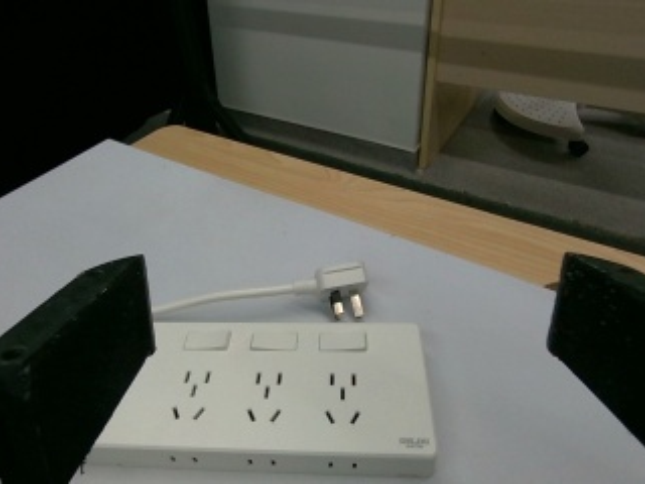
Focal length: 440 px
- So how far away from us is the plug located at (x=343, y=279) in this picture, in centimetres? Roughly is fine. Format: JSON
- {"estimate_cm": 30}
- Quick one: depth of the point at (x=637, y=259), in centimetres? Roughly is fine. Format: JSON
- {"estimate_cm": 38}
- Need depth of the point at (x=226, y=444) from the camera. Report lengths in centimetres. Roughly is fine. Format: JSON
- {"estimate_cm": 23}
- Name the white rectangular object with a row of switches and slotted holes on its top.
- A power strip
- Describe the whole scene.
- A white power strip with three switches and sets of outlets lies on a pale surface, with its cord and plug resting just behind it. Two dark gripper fingers reach in from the left and right edges. Beyond the wooden edge of the table are a pale panel, wooden furniture, a grey floor and part of a white base with a dark caster.
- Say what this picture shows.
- A white power strip and its plug lie on a pale tabletop between two dark gripper fingers.
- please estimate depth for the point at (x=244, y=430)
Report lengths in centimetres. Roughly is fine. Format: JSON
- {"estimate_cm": 23}
